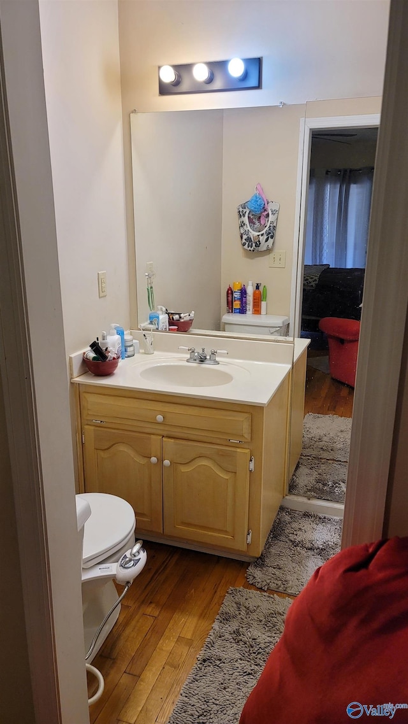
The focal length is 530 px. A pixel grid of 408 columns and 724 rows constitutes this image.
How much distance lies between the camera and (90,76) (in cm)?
219

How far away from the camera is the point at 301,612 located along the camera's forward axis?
2.56 ft

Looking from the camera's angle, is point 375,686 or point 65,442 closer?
point 375,686

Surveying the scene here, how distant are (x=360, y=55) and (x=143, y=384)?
61.8 inches

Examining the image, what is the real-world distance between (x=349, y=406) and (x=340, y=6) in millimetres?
1642

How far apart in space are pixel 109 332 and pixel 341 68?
1.49 meters

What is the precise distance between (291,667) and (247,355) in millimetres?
1772

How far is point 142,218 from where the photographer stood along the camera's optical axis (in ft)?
8.37

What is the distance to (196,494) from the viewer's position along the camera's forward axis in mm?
2172

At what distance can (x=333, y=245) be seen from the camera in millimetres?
2260

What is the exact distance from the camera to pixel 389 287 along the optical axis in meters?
0.78

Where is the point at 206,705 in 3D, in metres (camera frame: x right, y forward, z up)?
(0.01, 1.58, -1.03)

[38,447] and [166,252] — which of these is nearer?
[38,447]

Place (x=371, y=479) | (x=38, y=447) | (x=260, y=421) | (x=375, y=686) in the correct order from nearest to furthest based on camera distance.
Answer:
(x=375, y=686) → (x=371, y=479) → (x=38, y=447) → (x=260, y=421)

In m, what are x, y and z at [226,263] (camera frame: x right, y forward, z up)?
(0.11, 2.46, 0.46)

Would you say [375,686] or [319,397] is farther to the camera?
[319,397]

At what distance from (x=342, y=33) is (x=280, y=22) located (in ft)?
0.84

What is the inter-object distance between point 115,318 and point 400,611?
205cm

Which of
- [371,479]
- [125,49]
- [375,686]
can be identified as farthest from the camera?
[125,49]

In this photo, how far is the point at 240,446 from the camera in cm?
205

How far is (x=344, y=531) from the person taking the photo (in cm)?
90

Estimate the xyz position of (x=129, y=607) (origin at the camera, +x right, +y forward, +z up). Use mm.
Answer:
(-283, 1997, -931)

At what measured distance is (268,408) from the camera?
2023 mm
